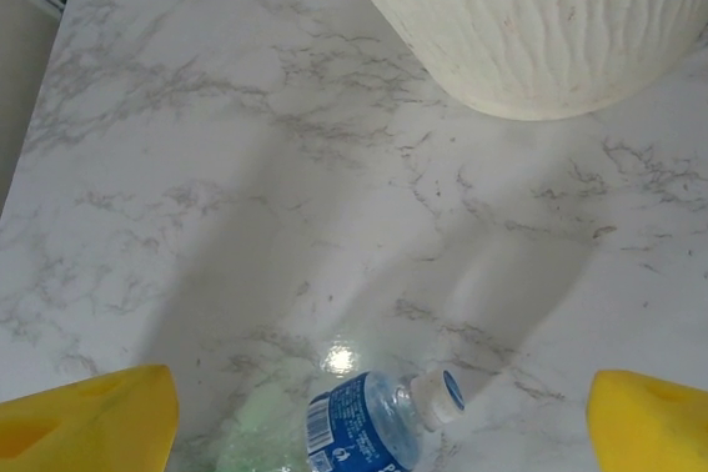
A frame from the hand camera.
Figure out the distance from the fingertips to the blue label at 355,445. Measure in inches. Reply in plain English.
The gap from the gripper tips to the blue label at 355,445 is around 8.1 inches.

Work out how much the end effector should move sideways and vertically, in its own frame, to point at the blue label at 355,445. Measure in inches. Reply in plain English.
In the tool frame, pointing the fingers straight at the blue label at 355,445 calls for a shift of 0.6 inches to the left and 6.5 inches down.

